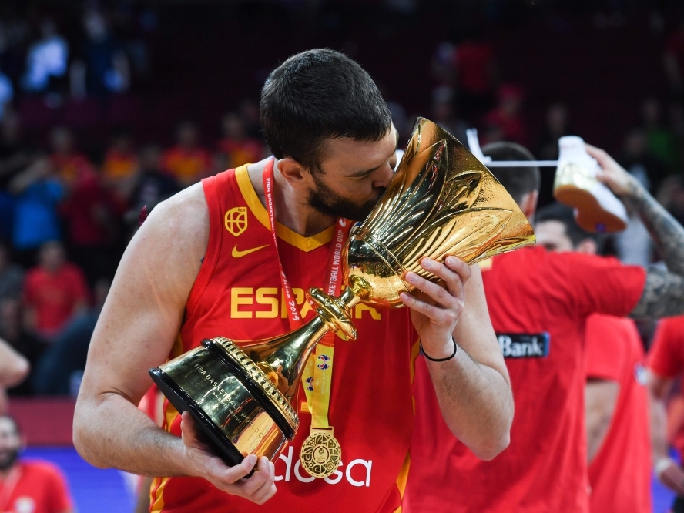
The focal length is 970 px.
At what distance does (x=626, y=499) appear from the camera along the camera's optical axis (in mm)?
4648

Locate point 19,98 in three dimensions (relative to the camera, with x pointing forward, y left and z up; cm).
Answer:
(1544, 516, 253)

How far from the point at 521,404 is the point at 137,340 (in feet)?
4.94

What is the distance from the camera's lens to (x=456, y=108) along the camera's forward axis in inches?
524

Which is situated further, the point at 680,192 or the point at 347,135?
the point at 680,192

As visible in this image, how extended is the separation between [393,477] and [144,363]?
0.66 m

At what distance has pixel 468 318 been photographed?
7.60 ft

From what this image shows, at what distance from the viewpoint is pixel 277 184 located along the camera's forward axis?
94.9 inches

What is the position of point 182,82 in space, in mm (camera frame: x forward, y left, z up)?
(16228, 2675, 2921)

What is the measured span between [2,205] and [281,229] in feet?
36.4

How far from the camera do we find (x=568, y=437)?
329 cm

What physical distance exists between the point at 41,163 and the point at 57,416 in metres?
4.52

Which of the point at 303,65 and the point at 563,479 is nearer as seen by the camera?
the point at 303,65

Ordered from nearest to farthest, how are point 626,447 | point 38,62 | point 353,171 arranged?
point 353,171, point 626,447, point 38,62

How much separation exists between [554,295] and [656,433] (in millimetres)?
2496

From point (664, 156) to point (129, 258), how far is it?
10.8 meters

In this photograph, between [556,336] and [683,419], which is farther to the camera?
[683,419]

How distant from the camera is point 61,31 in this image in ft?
52.0

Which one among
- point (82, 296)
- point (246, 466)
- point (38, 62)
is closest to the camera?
point (246, 466)

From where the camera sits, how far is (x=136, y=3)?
681 inches

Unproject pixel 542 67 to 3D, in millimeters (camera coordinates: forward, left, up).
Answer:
(14984, -3112, 2933)

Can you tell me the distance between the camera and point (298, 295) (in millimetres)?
2304

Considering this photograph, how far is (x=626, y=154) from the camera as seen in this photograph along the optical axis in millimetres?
11391
